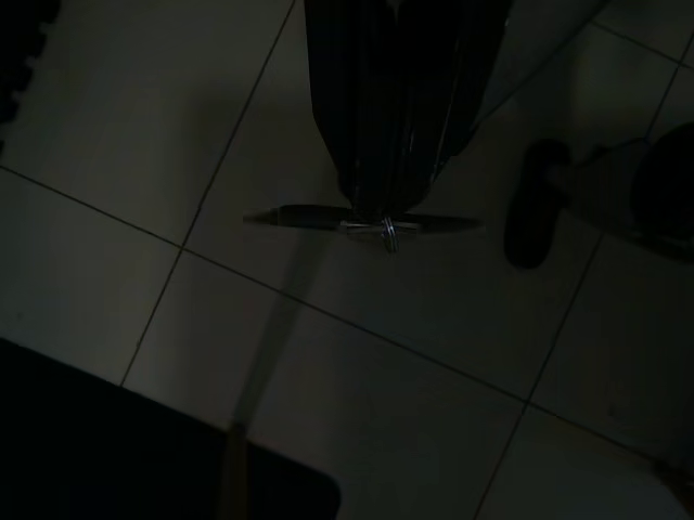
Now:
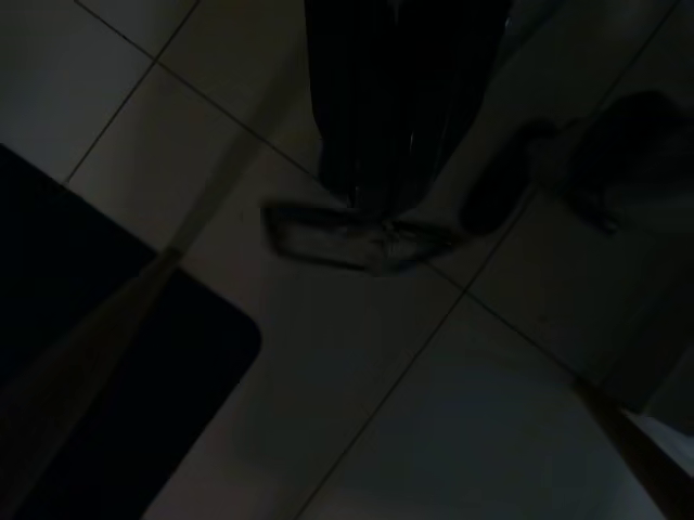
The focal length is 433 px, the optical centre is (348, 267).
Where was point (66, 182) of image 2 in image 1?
[123, 382]
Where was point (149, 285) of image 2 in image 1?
[237, 507]
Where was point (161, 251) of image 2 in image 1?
[227, 429]
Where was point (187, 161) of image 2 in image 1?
[232, 338]
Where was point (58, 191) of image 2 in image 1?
[116, 391]
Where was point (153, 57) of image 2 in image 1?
[179, 246]
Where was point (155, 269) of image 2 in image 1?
[234, 474]
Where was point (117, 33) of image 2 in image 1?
[142, 231]
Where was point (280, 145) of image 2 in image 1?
[318, 303]
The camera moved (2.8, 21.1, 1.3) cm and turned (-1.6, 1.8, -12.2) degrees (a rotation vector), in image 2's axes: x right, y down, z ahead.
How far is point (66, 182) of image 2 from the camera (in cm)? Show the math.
Match in image 1: (123, 382)
Lens distortion: small
Corrected for the turn = (123, 382) rotated by (1.6, -1.8, 12.2) degrees = (88, 319)
Parallax in y = 319 - 182 = 137 px
Pixels from centre = 319 - 267 = 52 px
Depth = (focal length × move down - pixels from centre × move ahead) / parallax = (433 × 21.1 - 52 × 1.3) / 137 = (9136.3 - 67.6) / 137 = 9068.7 / 137 = 66.2 cm
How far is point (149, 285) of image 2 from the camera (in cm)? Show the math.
Match in image 1: (237, 507)
Lens distortion: small
Corrected for the turn = (237, 507) rotated by (1.6, -1.8, 12.2) degrees = (177, 464)
Parallax in y = 464 - 285 = 179 px
Pixels from centre = 464 - 267 = 197 px
Depth = (focal length × move down - pixels from centre × move ahead) / parallax = (433 × 21.1 - 197 × 1.3) / 179 = (9136.3 - 256.1) / 179 = 8880.2 / 179 = 49.6 cm
